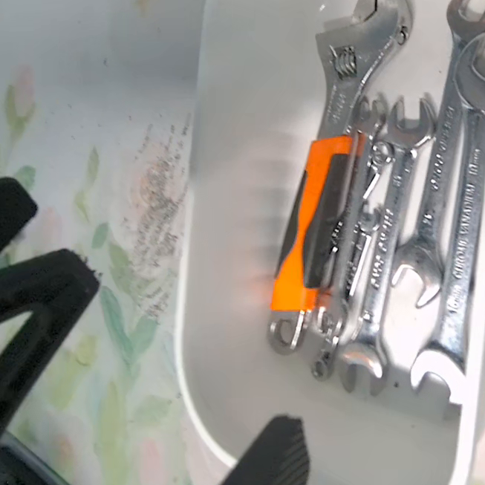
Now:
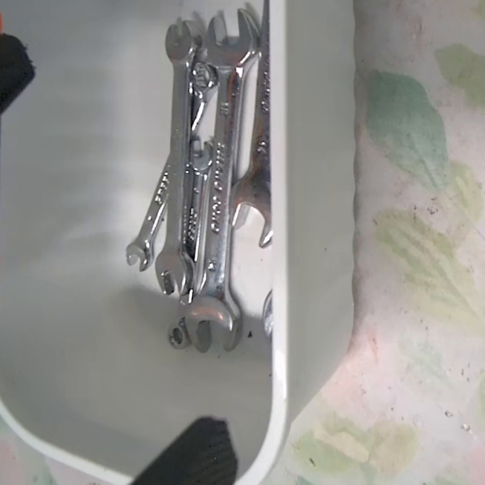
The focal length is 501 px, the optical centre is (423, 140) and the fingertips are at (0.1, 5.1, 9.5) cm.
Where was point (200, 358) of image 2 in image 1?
[349, 398]
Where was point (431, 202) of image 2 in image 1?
out of view
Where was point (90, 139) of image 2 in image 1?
[272, 192]
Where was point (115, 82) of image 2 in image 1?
[297, 144]
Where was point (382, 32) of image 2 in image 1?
out of view
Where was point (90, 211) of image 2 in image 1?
[264, 253]
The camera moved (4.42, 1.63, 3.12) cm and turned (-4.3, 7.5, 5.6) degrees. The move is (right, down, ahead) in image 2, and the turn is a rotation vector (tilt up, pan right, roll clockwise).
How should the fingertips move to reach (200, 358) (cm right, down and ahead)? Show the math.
Same point in image 1: (349, 398)
Lens distortion: small
Without the rotation = (349, 398) rotated by (4.3, -7.5, -5.6) degrees = (308, 367)
Shift in x = 308 − 200 = 108 px
Pixels from centre = 308 − 423 = -115 px
Depth = (focal length × move right − pixels from centre × move ahead) ÷ shift = (501 × 4.42 − (-115) × 3.12) ÷ 108 = (2214.42 − (-358.8)) ÷ 108 = 2573.22 ÷ 108 = 23.8 cm
Right of the camera ≈ -10.6 cm
Down from the camera ≈ 9.7 cm
Offset = (right, down, depth) − fingertips = (-10.6, 9.7, 23.8) − (0.1, 5.1, 9.5) = (-10.7, 4.6, 14.3) cm
Would closing now pinch that exact spot? no
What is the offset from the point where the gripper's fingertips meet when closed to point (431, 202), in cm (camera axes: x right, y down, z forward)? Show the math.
Same point in image 1: out of view, so can't triangulate
Depth ≈ 20.3 cm
Right of the camera ≈ 0.3 cm
Down from the camera ≈ 2.3 cm
Offset = (right, down, depth) − fingertips = (0.3, 2.3, 20.3) − (0.1, 5.1, 9.5) = (0.2, -2.8, 10.8) cm
Would closing now pinch that exact spot? no
